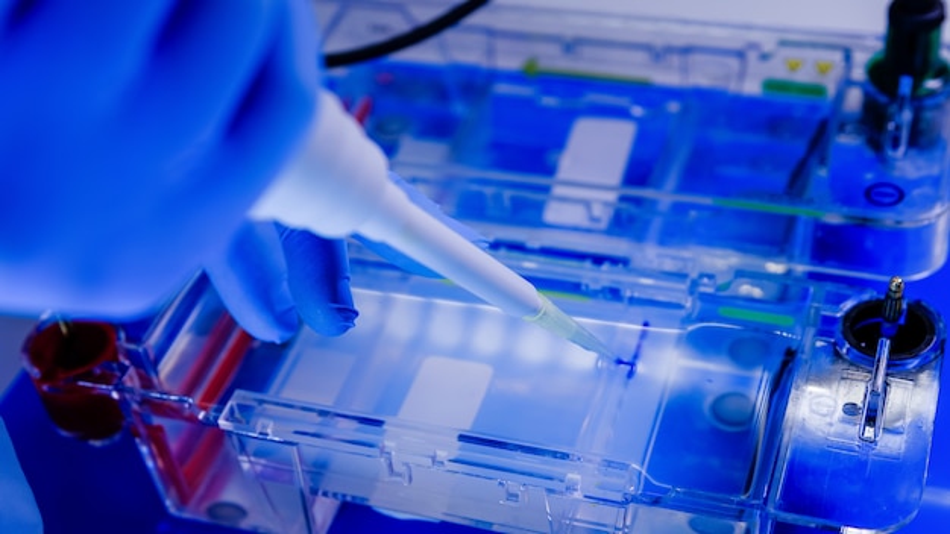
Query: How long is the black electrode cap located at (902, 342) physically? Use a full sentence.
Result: The actual length of the black electrode cap located at (902, 342) is close to 3 centimetres.
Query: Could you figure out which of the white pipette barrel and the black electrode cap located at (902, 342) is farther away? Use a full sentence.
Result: Looking at the white pipette barrel and the black electrode cap located at (902, 342), the one further back is the black electrode cap.
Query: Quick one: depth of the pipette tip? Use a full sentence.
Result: In camera coordinates, the pipette tip has a depth of 59 centimetres.
